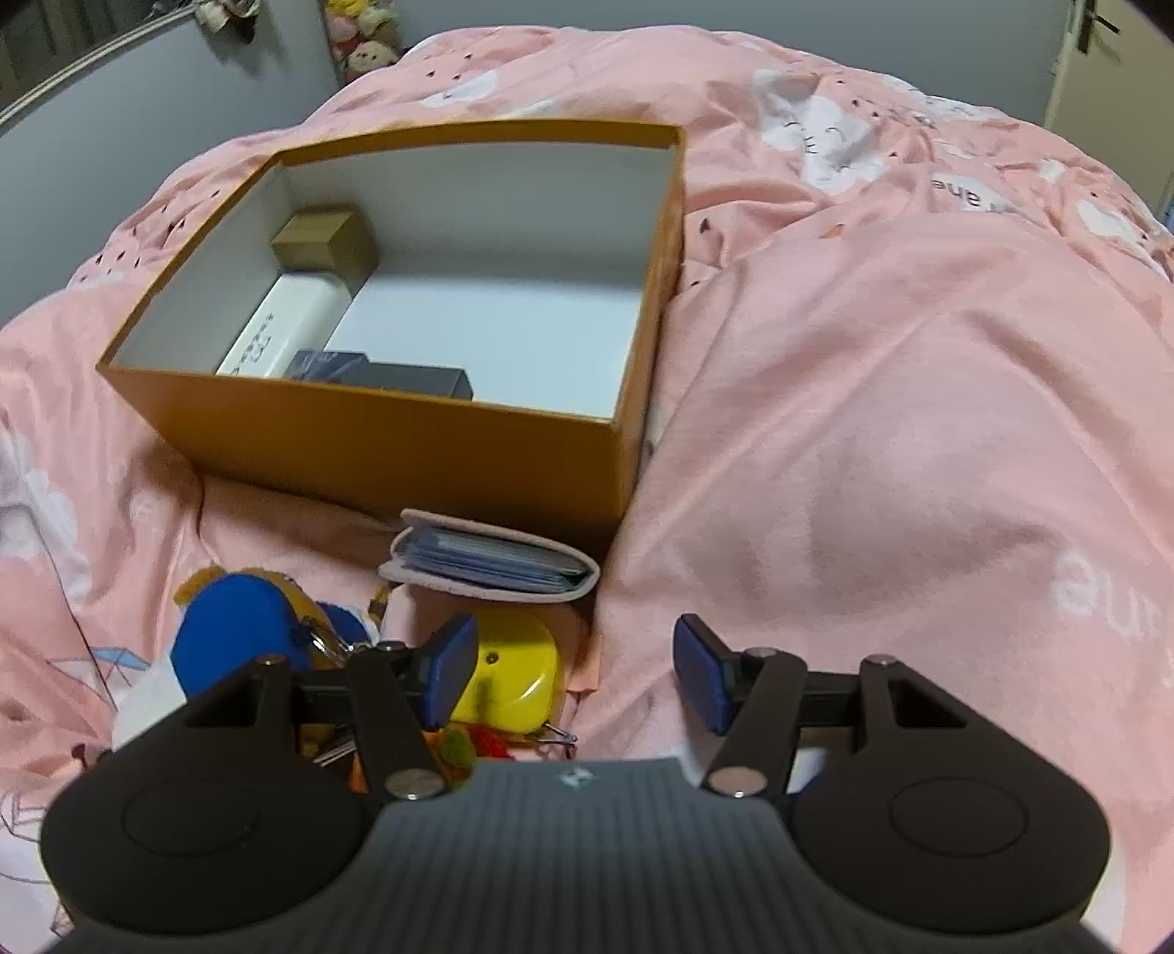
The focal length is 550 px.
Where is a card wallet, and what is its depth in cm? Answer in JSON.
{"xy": [492, 566], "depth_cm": 18.0}
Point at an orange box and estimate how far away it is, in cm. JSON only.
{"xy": [412, 448], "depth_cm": 20.5}
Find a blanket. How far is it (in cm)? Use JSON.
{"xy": [881, 441], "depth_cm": 15.7}
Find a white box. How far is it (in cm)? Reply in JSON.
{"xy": [283, 327], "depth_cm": 32.6}
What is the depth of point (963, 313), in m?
0.166
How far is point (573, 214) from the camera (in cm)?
32.6
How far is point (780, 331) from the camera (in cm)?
21.0
